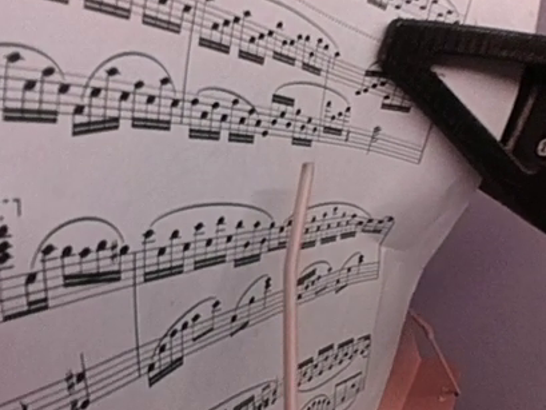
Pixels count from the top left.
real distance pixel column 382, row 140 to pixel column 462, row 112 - 3 centimetres
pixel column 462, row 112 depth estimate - 13 centimetres
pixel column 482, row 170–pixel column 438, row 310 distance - 74 centimetres
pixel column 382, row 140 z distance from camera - 14 centimetres
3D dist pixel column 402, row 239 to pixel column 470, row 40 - 7 centimetres
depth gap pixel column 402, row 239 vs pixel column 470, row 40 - 4 centimetres
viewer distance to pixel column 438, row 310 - 80 centimetres
